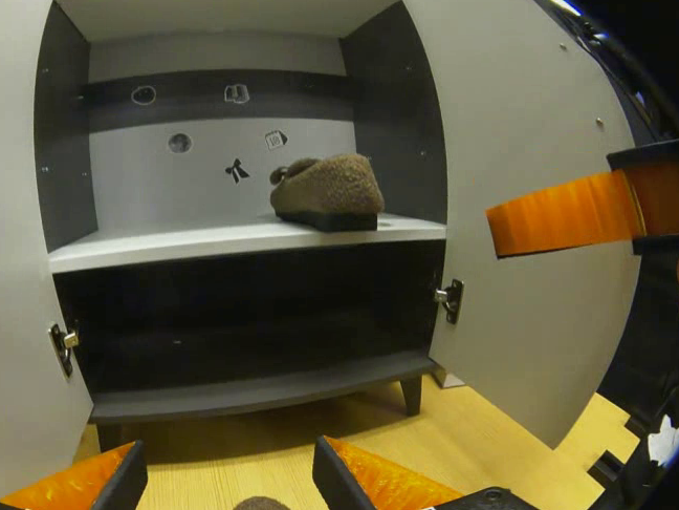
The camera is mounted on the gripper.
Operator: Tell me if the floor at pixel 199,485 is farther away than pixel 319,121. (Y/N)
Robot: N
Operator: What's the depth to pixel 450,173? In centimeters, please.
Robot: approx. 40.4 cm
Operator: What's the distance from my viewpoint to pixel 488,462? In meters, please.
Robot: approx. 0.352 m
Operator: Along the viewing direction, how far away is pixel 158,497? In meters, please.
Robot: approx. 0.243 m
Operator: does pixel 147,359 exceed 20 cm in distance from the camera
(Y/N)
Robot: Y
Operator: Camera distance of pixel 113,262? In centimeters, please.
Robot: approx. 25.4 cm
